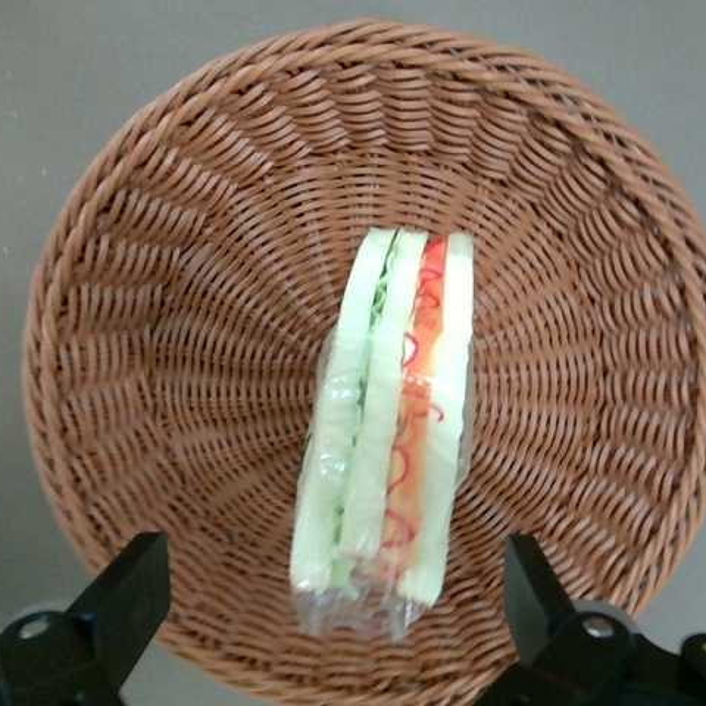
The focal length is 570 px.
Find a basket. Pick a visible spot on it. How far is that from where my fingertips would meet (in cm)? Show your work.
Where the fingertips would meet: at (341, 543), depth ≈ 16.3 cm
Basket: at (174, 222), depth ≈ 25.3 cm
Ahead = object depth - fingertip depth = 25.3 - 16.3 = 9.0 cm
Right of the fingertips ≈ -8.1 cm
Down from the fingertips ≈ -11.4 cm
Total distance = sqrt(ahead^2 + right^2 + down^2) = sqrt(9.0^2 + (-8.1)^2 + (-11.4)^2) = 16.6 cm
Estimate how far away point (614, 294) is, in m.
0.26
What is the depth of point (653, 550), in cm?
23.7
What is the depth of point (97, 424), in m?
0.26
